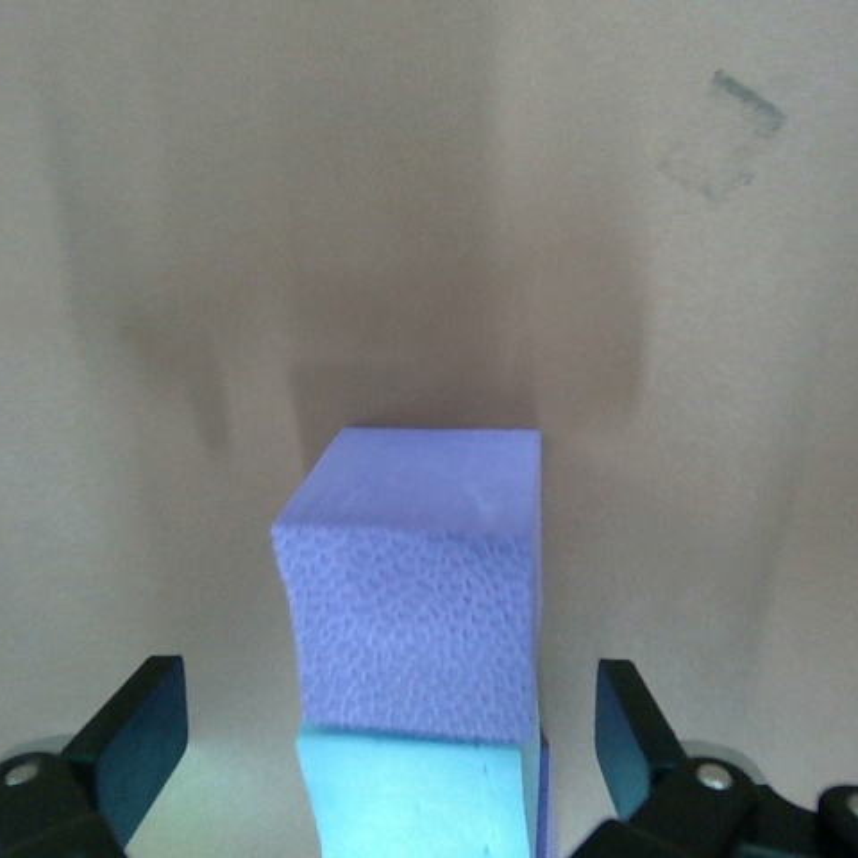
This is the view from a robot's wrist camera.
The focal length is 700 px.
Operator: How far does the camera sit from the light blue block seen at x=390, y=796?
Options: 0.120m | 0.181m
Robot: 0.181m
Operator: the move, not forward, that aims the claw at the light blue block seen at x=390, y=796?
Options: 0.001m left, then 0.034m up | 0.001m left, then 0.034m down
Robot: 0.001m left, then 0.034m down
